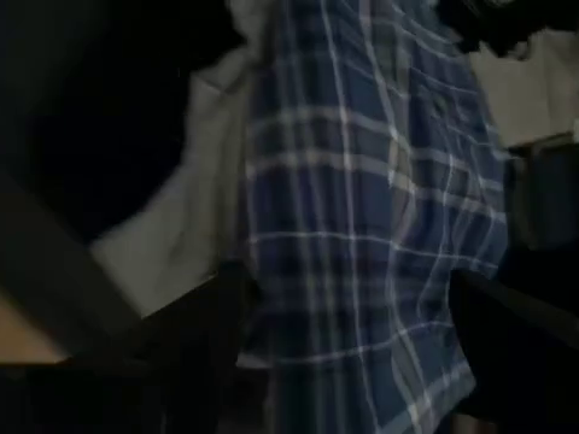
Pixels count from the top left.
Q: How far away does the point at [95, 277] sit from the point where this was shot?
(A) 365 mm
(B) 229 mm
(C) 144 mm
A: B
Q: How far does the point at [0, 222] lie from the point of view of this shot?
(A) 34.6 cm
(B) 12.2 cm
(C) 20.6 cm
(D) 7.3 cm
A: C
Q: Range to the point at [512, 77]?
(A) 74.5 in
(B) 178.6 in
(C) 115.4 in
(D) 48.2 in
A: C
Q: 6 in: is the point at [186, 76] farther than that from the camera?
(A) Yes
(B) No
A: A
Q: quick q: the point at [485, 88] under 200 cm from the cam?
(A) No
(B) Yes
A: A
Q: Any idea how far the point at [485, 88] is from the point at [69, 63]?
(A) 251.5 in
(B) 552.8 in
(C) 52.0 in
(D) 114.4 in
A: D
